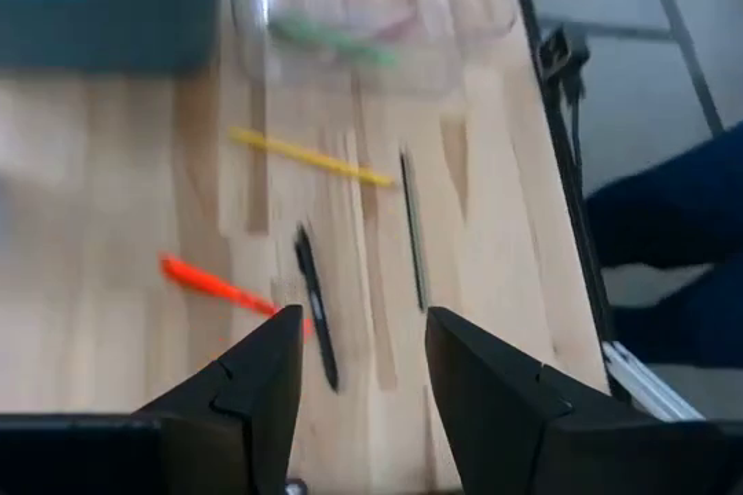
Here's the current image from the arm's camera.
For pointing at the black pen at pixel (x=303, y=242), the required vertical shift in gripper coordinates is down.
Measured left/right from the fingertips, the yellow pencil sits 9.0 centimeters to the left.
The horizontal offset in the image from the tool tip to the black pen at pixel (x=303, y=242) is 3.7 centimeters to the left.
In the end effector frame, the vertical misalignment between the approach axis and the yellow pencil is 1.4 centimeters up.
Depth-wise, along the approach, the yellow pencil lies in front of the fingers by 33.6 centimeters.
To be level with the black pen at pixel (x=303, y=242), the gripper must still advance 28.3 centimeters.
